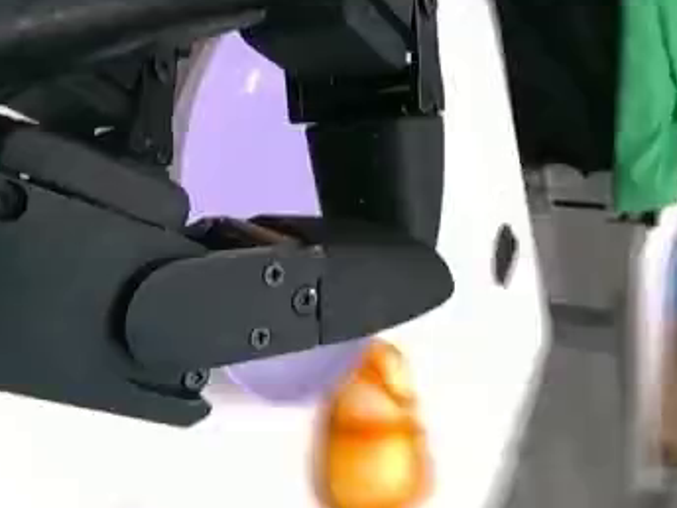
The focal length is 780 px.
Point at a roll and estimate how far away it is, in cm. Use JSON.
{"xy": [370, 444], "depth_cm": 42.8}
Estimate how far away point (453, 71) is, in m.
0.579
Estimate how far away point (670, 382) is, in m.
1.307
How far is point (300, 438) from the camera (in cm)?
41.8
